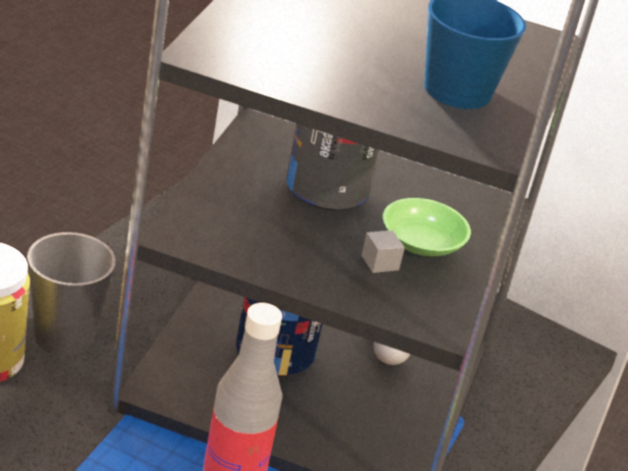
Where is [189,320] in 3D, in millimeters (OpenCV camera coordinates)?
(-136, 93, 1580)

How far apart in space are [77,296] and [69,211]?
4.790 feet

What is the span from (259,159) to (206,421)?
0.277 m

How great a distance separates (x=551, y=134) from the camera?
1.477 meters

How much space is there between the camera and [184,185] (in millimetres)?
1439

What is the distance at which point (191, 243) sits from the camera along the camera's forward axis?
1.362 metres

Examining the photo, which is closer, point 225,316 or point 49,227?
point 225,316

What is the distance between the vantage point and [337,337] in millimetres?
1600

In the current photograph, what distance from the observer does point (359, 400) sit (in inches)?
59.85

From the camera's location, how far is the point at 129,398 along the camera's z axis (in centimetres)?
146.3

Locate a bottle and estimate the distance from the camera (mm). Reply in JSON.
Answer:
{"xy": [247, 399], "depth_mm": 1290}

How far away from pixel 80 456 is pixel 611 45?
69.8 cm

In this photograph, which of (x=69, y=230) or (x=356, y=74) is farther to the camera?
(x=69, y=230)

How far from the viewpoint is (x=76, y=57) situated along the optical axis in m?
3.405

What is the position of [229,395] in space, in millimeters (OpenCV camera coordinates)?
(-76, 145, 1296)

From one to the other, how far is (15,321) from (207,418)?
0.216 metres

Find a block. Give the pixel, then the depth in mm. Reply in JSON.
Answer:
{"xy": [383, 251], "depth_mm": 1361}

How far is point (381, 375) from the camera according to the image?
1.560 m
